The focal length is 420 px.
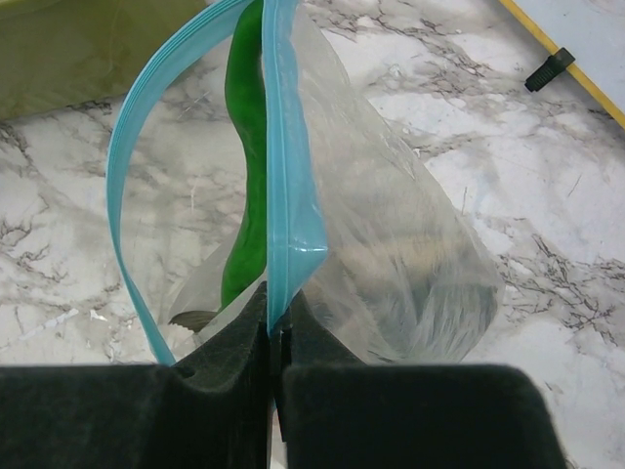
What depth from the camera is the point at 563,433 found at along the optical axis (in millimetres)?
315

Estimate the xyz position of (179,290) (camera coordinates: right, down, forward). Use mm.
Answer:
(-114, 48, 357)

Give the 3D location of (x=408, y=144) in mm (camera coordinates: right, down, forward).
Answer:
(78, -73, 347)

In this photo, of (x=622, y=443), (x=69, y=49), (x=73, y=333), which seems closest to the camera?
(x=69, y=49)

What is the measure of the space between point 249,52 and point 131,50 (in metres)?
0.19

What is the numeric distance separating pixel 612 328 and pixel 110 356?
0.40m

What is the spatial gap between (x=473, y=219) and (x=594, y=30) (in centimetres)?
15.2

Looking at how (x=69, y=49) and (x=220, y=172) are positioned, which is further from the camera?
(x=220, y=172)

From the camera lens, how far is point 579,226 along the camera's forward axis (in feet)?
1.07

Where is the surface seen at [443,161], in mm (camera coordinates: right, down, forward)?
(105, -58, 343)

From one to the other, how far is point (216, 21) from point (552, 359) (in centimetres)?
32.3

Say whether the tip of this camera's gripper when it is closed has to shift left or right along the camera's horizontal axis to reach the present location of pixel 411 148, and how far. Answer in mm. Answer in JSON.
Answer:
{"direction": "right", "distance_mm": 92}

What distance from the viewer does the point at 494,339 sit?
12.86 inches

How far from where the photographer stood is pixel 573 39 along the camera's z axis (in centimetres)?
30.7

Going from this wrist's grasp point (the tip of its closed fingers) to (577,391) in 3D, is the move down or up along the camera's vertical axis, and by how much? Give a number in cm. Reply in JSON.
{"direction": "down", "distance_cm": 9.8}

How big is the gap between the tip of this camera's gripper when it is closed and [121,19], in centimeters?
21.7

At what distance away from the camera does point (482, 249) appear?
1.095ft

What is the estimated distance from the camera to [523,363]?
323mm

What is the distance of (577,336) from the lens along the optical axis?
32.1 cm

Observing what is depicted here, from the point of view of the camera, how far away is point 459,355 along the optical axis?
32.8cm

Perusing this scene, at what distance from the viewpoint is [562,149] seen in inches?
13.16

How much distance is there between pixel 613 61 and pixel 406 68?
0.14 metres

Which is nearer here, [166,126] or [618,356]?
[618,356]

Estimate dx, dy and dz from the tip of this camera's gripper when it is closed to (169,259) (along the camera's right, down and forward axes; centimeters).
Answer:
(-11.2, 0.2, 21.2)

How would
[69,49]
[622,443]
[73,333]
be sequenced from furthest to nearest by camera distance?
[73,333] > [622,443] > [69,49]

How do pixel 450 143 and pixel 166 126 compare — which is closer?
pixel 450 143

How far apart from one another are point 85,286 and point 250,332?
0.33 m
